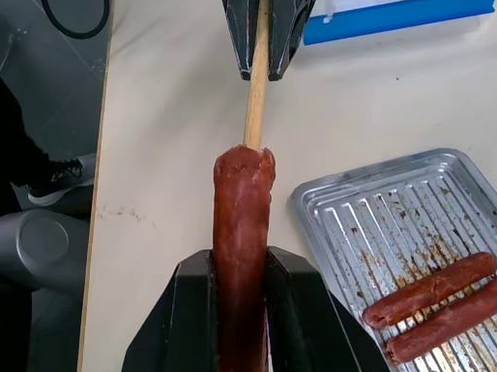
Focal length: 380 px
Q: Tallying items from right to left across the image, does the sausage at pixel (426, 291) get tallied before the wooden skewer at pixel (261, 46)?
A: yes
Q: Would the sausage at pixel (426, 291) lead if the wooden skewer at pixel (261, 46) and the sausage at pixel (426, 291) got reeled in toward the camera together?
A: no
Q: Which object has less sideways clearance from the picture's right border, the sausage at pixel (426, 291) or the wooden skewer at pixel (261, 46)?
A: the sausage
